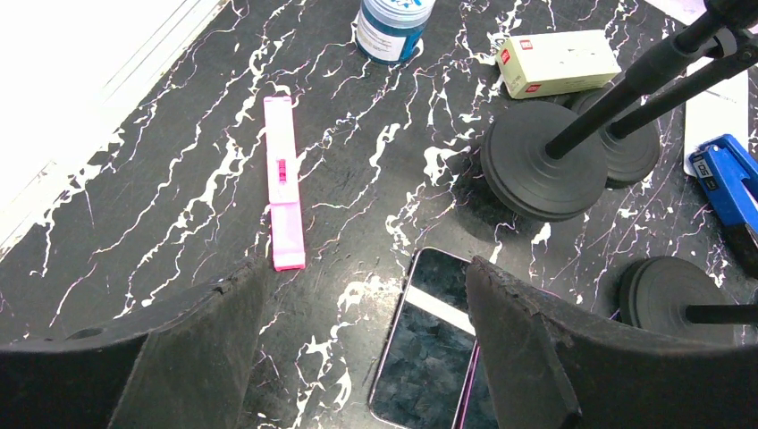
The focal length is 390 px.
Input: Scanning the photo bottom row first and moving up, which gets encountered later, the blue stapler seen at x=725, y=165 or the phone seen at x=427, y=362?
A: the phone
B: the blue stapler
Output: B
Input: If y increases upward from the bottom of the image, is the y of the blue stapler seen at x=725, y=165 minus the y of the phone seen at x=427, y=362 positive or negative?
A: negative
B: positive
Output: B
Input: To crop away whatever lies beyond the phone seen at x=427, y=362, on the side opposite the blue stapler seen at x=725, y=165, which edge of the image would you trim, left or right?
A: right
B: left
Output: B
